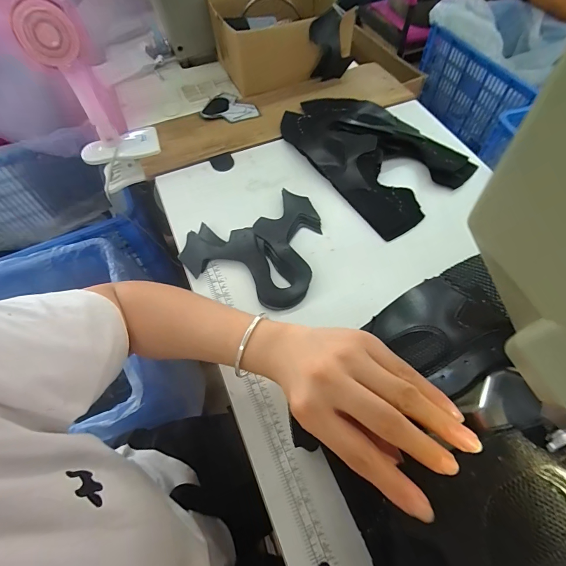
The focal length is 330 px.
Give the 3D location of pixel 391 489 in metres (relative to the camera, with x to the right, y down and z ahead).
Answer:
(0.062, 0.119, 0.188)

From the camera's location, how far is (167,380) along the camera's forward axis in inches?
25.22

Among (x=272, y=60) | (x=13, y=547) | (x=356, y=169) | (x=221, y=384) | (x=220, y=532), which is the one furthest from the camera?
(x=221, y=384)

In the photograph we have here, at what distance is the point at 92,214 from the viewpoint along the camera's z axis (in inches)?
46.99

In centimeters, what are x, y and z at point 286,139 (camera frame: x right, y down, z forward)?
(0.8, -27.6, 63.2)

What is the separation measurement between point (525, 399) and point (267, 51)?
76.7cm

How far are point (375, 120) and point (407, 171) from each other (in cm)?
12.4

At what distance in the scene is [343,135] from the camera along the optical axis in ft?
1.979

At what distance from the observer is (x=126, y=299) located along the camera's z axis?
1.168 feet

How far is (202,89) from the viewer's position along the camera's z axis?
763 mm

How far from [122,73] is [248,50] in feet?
1.131

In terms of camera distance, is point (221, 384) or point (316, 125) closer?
point (316, 125)

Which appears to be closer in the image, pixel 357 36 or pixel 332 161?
pixel 332 161

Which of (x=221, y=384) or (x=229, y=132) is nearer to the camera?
(x=229, y=132)

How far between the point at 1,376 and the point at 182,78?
0.817 metres

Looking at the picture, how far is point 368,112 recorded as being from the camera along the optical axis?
0.630m

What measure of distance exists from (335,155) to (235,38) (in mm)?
341

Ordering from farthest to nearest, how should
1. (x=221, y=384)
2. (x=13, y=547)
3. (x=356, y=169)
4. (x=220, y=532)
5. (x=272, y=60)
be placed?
(x=221, y=384) → (x=272, y=60) → (x=356, y=169) → (x=220, y=532) → (x=13, y=547)

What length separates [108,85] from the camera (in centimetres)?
79.4

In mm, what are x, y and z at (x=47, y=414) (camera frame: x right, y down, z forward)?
(-163, 91, 227)

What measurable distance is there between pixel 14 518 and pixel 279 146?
614 mm

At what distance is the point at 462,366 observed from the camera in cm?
22.3

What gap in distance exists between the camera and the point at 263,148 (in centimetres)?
63.3
